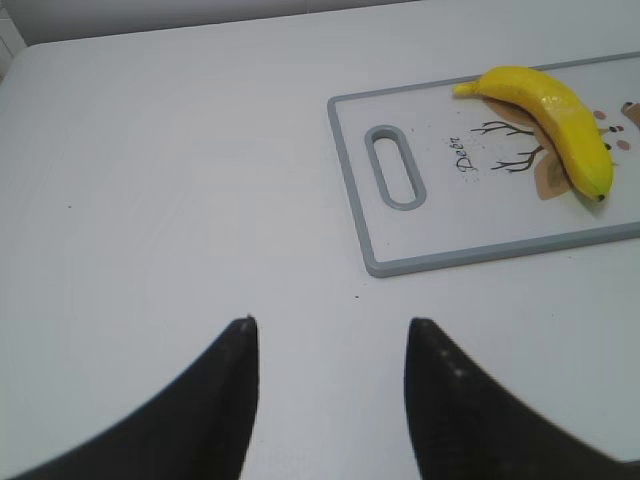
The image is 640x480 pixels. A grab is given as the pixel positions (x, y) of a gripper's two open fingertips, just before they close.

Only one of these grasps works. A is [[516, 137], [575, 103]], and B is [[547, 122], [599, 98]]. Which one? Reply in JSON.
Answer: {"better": "A", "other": "finger_hits_object"}

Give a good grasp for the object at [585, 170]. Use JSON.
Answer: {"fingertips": [[525, 160], [599, 125]]}

